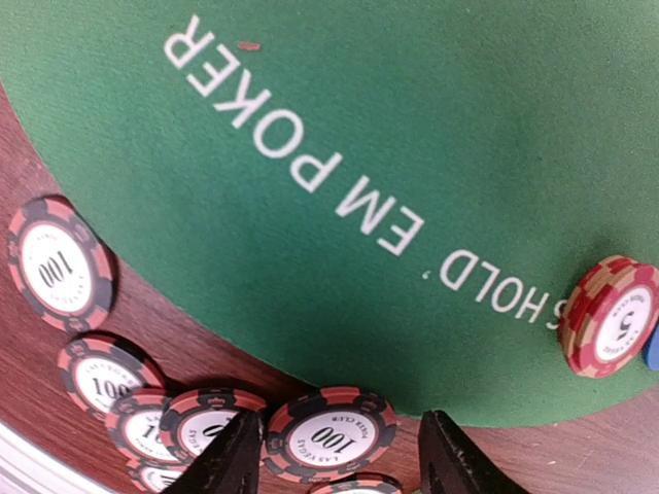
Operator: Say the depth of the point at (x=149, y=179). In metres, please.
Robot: about 0.070 metres
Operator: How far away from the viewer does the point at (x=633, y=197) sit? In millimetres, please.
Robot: about 80 millimetres
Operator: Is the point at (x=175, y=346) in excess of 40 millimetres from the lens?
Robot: yes
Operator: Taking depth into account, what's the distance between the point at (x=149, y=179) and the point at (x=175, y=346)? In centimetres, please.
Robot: about 4.6 centimetres
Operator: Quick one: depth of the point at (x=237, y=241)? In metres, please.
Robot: about 0.076 metres
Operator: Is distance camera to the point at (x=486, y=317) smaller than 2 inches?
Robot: no
